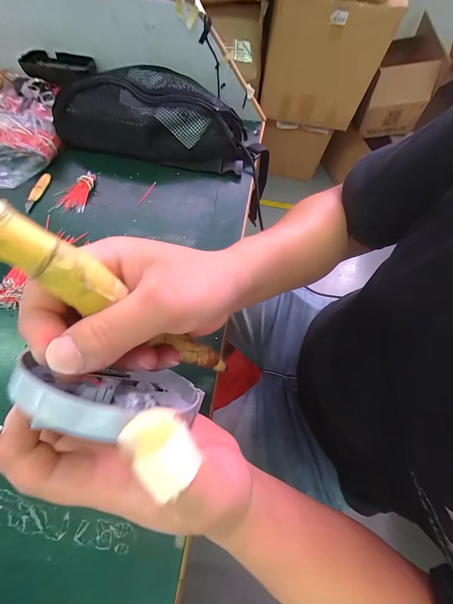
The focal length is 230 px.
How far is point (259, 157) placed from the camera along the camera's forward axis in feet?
1.30

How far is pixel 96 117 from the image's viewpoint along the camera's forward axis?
33.9 centimetres

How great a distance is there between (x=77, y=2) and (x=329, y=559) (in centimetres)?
66.8

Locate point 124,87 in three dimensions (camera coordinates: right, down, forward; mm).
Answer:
(-141, -297, 323)

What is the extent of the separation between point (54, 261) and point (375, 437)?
50.5 centimetres

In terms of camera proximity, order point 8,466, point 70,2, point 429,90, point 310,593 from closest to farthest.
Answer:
point 8,466 → point 310,593 → point 70,2 → point 429,90

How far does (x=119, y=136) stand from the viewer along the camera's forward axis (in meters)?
0.35

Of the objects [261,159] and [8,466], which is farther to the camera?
[261,159]

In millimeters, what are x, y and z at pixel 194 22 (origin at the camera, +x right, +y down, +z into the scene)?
(-45, -393, 327)

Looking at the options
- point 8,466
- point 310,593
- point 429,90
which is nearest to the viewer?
point 8,466

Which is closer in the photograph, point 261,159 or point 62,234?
point 62,234

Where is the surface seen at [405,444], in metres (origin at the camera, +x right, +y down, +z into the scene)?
(0.289, 0.231, 0.377)

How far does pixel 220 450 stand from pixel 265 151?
1.423 ft

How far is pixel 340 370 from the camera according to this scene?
1.465 ft

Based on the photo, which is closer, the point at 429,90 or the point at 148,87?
the point at 148,87

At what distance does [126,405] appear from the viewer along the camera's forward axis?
0.384 ft

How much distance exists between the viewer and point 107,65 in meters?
0.39

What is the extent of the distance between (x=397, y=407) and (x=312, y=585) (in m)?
0.34

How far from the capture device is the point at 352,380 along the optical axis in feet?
1.43

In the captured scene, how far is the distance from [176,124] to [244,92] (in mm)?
144

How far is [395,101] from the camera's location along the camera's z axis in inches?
41.86

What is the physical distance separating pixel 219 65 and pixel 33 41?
302 mm

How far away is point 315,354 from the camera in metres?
0.46
